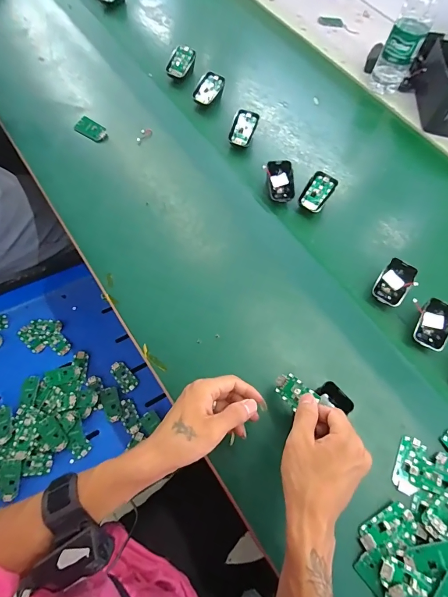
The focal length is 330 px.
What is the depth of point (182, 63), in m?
0.68
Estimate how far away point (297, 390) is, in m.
0.39
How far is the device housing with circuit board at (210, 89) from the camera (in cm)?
66.3
